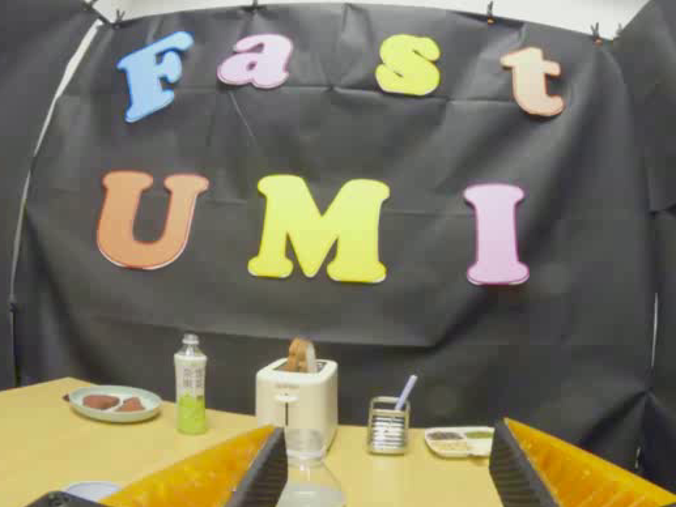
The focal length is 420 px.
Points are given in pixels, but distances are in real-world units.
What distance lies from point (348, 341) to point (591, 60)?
3.846ft

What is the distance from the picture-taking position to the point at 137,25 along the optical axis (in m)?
1.209

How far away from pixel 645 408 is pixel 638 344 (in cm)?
19.8

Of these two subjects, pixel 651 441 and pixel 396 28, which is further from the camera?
pixel 396 28

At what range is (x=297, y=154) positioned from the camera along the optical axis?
42.30 inches

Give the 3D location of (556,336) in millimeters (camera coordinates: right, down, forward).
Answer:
(524, 233, 905)

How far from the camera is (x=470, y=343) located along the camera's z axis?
95.3cm

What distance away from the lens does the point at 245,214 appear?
1055 millimetres

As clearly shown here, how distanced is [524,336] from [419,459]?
0.471 m

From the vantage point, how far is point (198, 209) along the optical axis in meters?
1.061

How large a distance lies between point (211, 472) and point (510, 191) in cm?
103.6

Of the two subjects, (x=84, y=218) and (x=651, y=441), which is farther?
(x=84, y=218)

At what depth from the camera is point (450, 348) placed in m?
0.955

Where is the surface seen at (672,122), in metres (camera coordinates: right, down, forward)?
(0.806, -0.384, 0.740)

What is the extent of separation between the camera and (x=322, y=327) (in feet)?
3.245

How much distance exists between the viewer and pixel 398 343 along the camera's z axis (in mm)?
964

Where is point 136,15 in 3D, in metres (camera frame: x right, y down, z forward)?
(-0.843, -1.069, 1.254)

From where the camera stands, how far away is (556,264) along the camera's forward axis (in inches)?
37.04

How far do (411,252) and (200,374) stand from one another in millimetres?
579

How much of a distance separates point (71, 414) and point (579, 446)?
1169 mm
